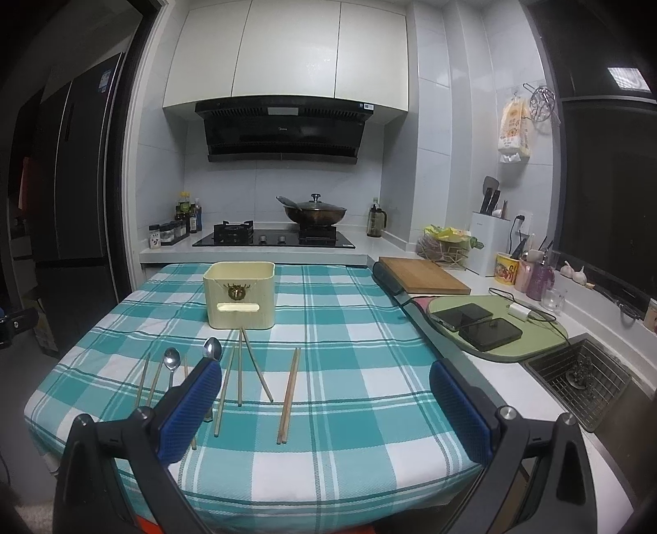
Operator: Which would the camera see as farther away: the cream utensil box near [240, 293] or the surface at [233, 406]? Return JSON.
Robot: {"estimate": "cream utensil box near [240, 293]"}
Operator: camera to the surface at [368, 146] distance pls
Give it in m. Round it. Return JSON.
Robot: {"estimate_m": 1.39}
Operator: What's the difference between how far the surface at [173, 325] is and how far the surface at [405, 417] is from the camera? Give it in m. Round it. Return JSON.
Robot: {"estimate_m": 0.19}
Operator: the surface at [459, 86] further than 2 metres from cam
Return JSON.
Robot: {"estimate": false}
